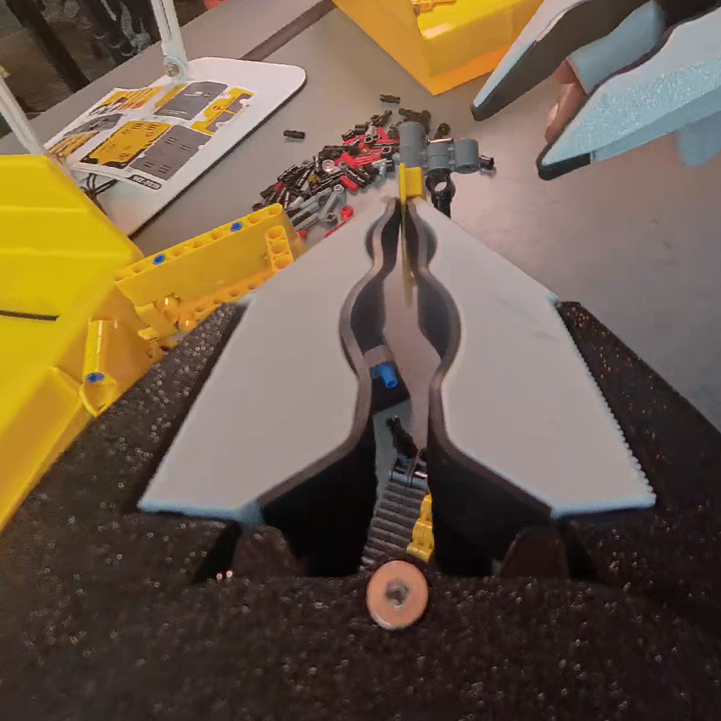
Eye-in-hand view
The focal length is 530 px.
From the camera's point of view, is the point at (695, 76) or the point at (442, 406) farther away? Tell me briefly.
The point at (695, 76), by depth.
Find the distance between the point at (319, 16) and the camera. Tell me briefly.
Around 0.477 metres.
For this photo, is the point at (285, 583) or the point at (484, 126) closer to the camera? Answer in a sentence.
The point at (285, 583) is closer.
what depth is the point at (192, 55) at
Tell me briefly.
0.503 metres, roughly.
If I'm looking through this camera, how far away is the point at (597, 391)? Tell me briefly.
Roughly 0.078 metres.
Taking depth into account, what's the distance between the point at (319, 16) and the point at (442, 406)? Tell me briefly.
Close to 0.533 metres.
